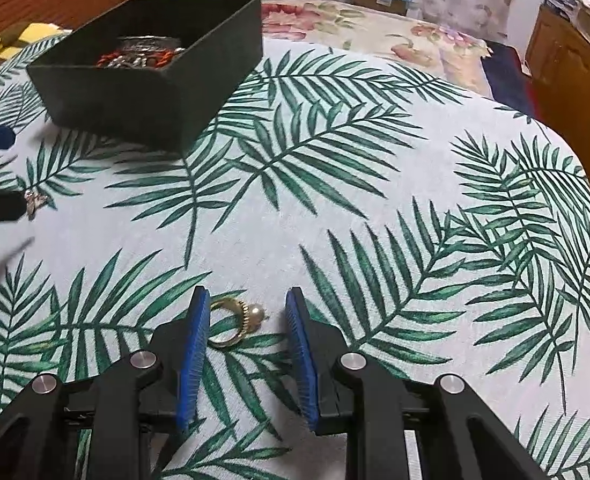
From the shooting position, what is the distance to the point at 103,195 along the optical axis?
0.525ft

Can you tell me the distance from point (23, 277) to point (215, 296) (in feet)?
0.351

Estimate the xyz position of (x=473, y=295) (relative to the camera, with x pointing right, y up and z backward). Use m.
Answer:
(0.086, -0.027, -0.141)

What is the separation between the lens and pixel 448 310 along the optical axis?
0.137m

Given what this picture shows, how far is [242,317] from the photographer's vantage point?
131 mm

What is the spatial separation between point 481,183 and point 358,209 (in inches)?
3.45

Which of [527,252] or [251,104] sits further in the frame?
[251,104]

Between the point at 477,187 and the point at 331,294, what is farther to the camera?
the point at 477,187

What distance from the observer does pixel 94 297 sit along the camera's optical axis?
0.130 m

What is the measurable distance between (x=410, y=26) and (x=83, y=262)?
1292 millimetres

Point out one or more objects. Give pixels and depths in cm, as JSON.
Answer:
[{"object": "black open box", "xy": [121, 107], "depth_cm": 15.6}, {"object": "leaf-print table", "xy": [357, 203], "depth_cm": 16.6}, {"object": "pearl", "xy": [234, 321], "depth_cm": 13.0}]

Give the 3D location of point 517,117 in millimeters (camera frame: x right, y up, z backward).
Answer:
(197, 98, -223)

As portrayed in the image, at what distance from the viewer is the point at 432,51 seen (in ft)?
2.959

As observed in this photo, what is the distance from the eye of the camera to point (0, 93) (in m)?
0.228

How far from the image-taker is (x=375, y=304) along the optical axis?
0.452 ft

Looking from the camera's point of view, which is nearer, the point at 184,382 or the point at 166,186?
the point at 184,382

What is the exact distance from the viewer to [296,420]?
0.111 meters

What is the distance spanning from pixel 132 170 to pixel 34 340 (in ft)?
0.361
